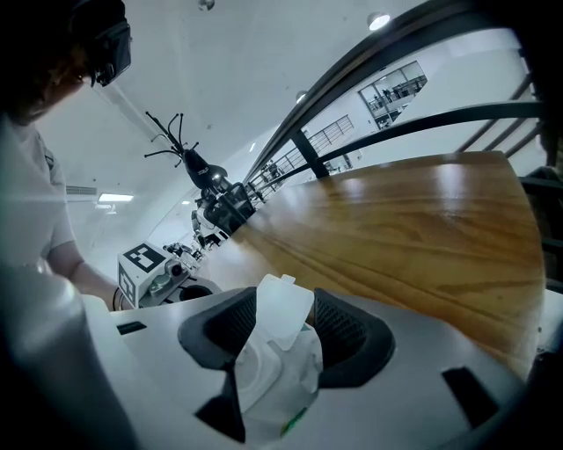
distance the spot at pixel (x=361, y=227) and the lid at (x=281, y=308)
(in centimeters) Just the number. 17.1
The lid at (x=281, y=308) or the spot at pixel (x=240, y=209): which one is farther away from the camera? spot at pixel (x=240, y=209)
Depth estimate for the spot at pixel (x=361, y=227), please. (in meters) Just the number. 0.190
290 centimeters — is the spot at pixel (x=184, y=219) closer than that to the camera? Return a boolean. false
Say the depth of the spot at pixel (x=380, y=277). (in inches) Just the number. 4.7
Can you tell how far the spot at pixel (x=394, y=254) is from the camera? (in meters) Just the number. 0.125
